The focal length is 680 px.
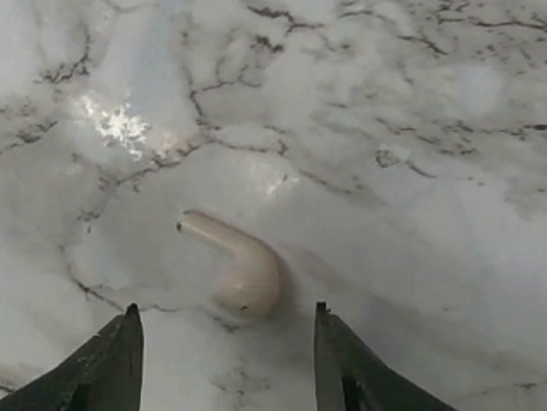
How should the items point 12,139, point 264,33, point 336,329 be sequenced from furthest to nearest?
point 12,139, point 264,33, point 336,329

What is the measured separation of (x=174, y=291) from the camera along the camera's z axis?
179mm

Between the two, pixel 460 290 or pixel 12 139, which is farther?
pixel 12 139

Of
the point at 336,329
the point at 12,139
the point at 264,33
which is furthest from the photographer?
the point at 12,139

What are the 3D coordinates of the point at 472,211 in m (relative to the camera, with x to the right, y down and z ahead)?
(0.044, 0.001, 0.150)

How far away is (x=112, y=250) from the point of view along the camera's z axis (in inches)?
7.15

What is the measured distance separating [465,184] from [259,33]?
0.057 metres

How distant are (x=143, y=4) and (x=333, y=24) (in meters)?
0.047

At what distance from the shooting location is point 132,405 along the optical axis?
0.444ft

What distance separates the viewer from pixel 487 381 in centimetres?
15.8

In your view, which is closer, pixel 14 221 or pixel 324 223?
pixel 324 223

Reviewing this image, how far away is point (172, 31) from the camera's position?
162mm

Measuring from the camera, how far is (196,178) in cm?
16.9

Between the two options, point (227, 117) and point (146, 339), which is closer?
point (227, 117)

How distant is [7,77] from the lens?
17.9cm

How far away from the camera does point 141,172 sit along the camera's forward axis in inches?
6.82

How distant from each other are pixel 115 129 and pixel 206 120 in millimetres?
25

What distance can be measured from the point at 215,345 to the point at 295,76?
7.4cm

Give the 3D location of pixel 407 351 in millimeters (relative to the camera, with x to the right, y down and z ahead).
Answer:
(32, 36, 163)

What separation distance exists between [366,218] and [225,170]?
3.6 cm

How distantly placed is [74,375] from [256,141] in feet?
0.250

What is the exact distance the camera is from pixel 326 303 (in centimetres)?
16.6

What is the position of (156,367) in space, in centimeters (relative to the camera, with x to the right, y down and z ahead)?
(-3.3, 4.6, 18.7)
